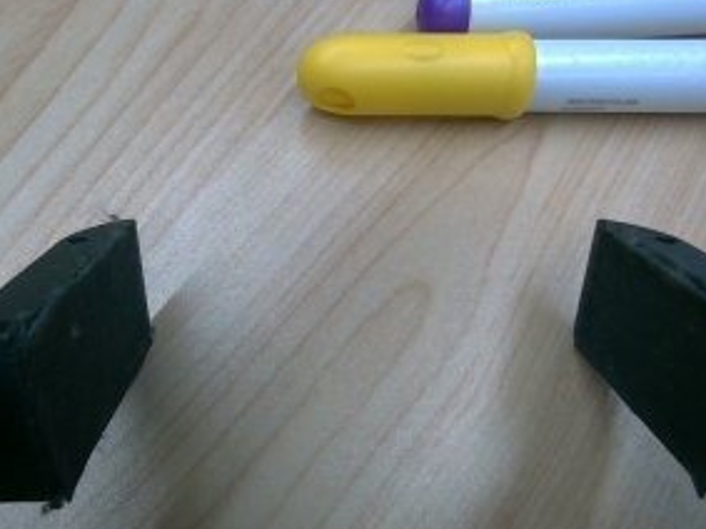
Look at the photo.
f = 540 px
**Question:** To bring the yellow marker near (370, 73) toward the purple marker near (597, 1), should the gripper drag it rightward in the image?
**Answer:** yes

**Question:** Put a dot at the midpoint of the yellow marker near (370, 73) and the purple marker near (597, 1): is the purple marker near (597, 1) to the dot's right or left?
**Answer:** right

